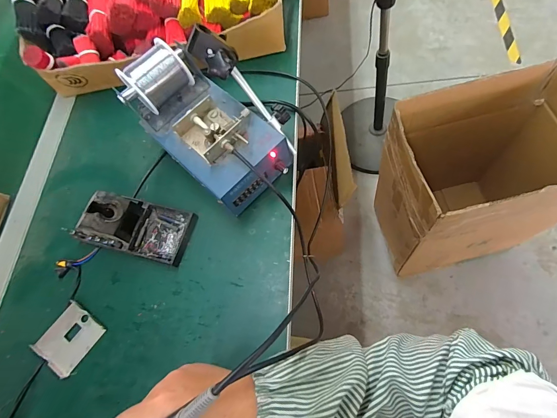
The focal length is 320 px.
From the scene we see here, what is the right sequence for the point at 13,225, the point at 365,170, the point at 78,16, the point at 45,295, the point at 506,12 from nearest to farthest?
the point at 45,295
the point at 13,225
the point at 78,16
the point at 365,170
the point at 506,12

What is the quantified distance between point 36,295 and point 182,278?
0.206 m

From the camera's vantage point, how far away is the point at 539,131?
0.777 m

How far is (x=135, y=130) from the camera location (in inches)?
21.58

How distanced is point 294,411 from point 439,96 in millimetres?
697

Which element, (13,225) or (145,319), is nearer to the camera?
(145,319)

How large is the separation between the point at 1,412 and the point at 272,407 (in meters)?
0.387

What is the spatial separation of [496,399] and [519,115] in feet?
2.772

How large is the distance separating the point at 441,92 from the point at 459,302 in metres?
0.703

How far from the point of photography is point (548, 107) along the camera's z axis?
740 millimetres

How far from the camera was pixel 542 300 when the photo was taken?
955 mm

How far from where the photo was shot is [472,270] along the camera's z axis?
1038 mm

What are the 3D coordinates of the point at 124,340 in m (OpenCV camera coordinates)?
(-0.190, 0.165, 0.413)

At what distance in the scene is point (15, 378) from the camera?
42.3 cm

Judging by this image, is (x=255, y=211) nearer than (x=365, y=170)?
Yes

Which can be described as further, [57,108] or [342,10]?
[342,10]

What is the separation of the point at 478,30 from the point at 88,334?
188.7 cm

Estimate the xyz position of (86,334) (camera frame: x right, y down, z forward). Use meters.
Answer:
(-0.242, 0.160, 0.425)

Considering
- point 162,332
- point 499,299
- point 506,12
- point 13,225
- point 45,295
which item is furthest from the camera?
point 506,12

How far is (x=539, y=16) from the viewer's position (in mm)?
1377

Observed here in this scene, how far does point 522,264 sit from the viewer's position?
0.998 meters

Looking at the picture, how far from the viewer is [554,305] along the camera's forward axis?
0.951 m

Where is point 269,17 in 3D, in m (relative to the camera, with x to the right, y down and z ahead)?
(-0.012, -0.298, 0.497)
